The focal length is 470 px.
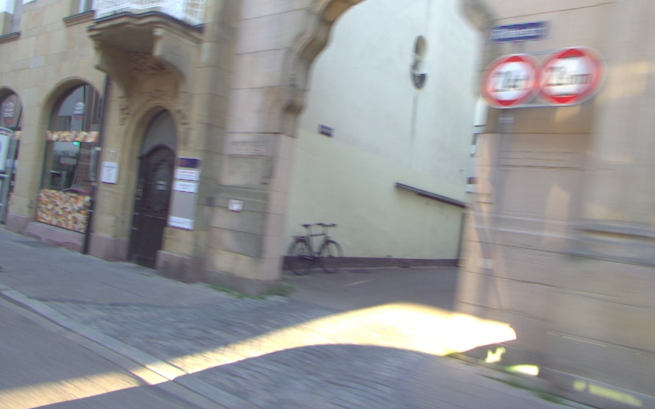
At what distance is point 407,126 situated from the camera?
13.6 meters

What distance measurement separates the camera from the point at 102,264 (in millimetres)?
9555

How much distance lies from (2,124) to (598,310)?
55.9 ft

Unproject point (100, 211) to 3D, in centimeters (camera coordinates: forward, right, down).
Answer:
(1006, -463, 15)

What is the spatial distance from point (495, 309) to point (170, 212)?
5924 mm

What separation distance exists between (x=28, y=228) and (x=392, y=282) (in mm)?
8993

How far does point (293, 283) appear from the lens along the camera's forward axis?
8.82 m

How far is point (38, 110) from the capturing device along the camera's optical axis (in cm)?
1234

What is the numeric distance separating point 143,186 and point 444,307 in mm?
6264

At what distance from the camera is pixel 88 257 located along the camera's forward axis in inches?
396

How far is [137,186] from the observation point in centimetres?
991

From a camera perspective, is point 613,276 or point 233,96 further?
point 233,96

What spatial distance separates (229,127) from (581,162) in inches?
225

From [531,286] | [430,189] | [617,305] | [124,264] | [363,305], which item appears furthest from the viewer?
[430,189]

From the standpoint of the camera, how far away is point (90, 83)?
10803 millimetres

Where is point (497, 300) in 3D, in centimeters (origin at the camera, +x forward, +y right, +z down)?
(520, 192, 104)

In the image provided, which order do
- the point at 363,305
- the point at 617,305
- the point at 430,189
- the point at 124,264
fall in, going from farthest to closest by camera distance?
the point at 430,189 > the point at 124,264 > the point at 363,305 > the point at 617,305

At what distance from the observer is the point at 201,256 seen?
8277 mm

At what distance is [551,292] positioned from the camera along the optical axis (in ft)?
15.9

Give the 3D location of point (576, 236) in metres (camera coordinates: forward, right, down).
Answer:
(4.80, 2.60, 0.33)

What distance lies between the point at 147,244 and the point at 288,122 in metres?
3.94

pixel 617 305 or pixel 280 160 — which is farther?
pixel 280 160

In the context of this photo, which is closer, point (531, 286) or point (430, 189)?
point (531, 286)
